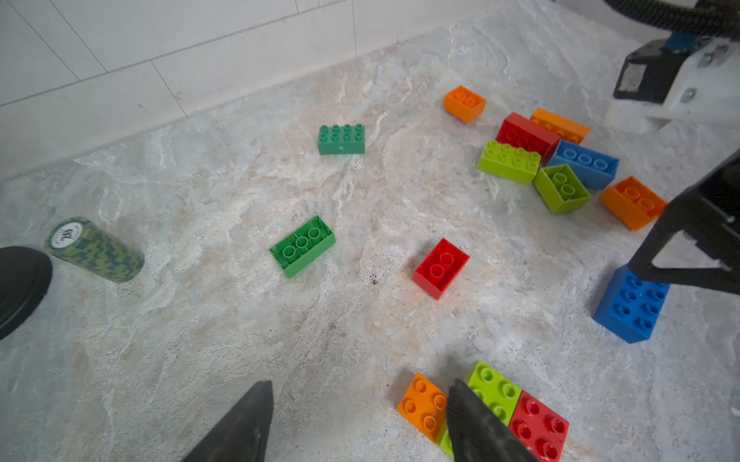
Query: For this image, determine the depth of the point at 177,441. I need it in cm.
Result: I'd estimate 21.1 centimeters.
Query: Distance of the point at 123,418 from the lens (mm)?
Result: Its depth is about 222 millimeters.
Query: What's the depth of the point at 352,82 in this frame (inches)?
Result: It's about 17.1 inches away.
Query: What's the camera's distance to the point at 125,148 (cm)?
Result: That's 39.5 centimeters.
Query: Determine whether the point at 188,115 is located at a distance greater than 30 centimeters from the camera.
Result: Yes
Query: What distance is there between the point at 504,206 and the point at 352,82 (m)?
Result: approx 0.312 meters
